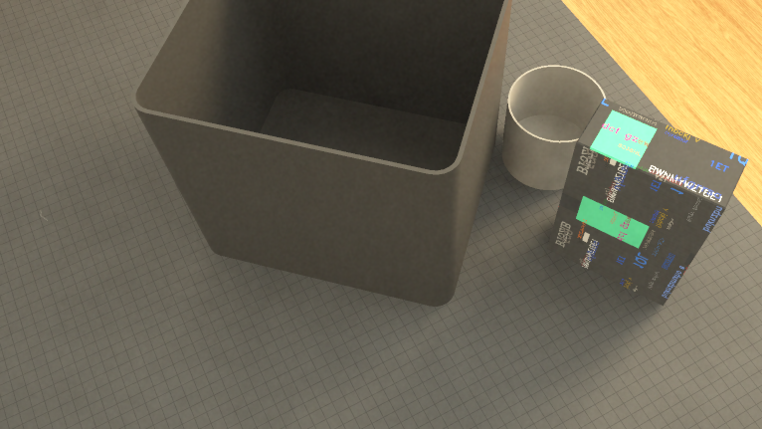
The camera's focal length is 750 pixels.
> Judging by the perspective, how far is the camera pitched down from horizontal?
59°
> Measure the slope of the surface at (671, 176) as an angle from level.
1°
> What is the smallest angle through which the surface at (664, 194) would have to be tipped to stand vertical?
0°
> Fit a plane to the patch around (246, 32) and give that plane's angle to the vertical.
0°
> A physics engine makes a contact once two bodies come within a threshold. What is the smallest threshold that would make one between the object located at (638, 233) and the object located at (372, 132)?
2.2 inches
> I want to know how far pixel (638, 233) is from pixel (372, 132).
8.9 inches
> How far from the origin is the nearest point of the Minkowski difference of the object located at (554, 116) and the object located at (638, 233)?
0.7 inches
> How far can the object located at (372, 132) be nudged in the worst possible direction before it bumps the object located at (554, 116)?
0.2 inches
